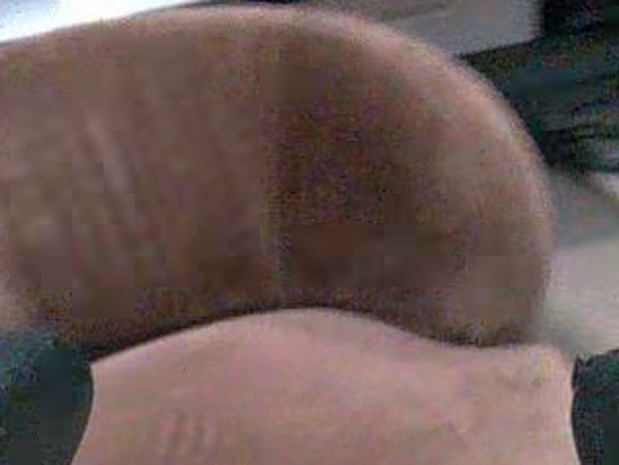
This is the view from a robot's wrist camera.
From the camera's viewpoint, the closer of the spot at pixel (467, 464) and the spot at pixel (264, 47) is the spot at pixel (467, 464).
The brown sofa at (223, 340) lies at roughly 91.3 cm from the camera.
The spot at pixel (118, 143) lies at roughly 91.8 cm from the camera.
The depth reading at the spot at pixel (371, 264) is 88.6 cm.
